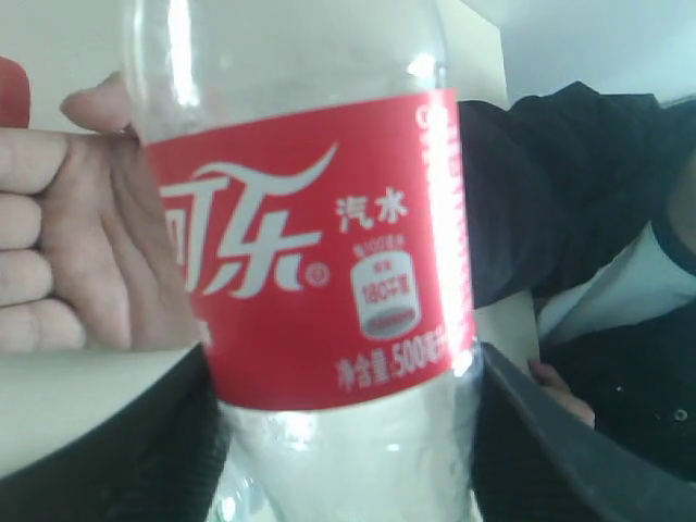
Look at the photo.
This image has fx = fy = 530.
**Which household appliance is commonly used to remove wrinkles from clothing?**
An iron

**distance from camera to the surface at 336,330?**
3.2 in.

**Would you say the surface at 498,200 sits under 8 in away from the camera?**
No.

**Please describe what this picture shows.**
A close-up view shows a transparent bottle with a red and white label in front of the dark gripper fingers at the bottom, while a person's open hand and dark sleeve are visible behind it.

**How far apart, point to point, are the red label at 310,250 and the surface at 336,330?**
0.5 in.

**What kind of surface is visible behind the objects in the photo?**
A plain, pale surface

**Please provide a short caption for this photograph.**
A clear plastic bottle with Chinese lettering on its red label appears close to the camera, with a person's hand behind it.

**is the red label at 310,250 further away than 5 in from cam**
No.

